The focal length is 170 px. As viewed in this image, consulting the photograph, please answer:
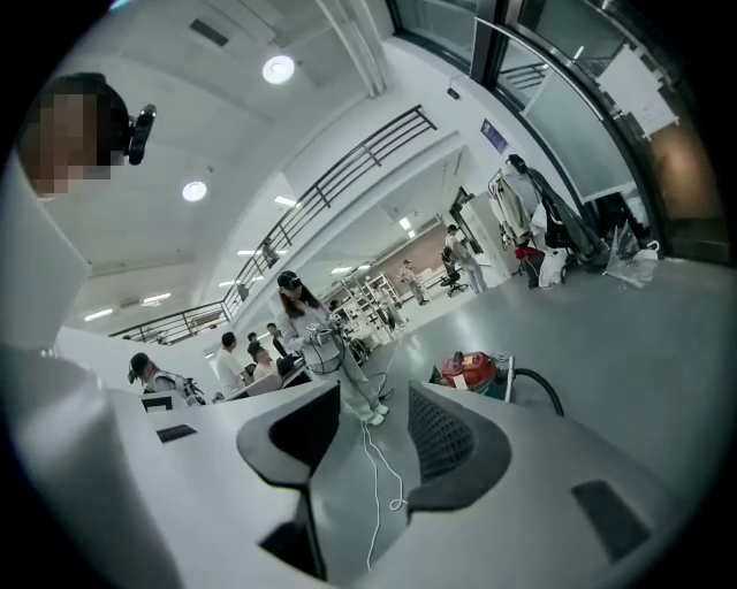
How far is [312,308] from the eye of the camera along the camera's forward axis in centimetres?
145.2

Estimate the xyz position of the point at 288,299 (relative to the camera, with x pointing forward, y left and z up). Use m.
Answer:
(1.395, 0.717, -0.025)

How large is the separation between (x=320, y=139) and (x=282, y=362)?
180.33 inches

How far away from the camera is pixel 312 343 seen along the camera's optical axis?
1.301m

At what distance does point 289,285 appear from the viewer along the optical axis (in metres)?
1.337

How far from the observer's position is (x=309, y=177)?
333.2 cm

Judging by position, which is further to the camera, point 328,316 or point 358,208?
point 358,208

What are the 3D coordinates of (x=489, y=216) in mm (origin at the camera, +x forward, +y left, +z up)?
(2711, -2161, 1481)

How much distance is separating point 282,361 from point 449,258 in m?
3.721

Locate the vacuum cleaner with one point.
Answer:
[466, 372]

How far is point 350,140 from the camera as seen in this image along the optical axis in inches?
113.96

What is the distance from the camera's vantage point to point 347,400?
4.736 ft

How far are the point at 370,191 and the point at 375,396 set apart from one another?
3.127m

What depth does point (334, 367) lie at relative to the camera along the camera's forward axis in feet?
4.536

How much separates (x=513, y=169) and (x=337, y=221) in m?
2.836

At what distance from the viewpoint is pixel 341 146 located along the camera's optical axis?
2977mm
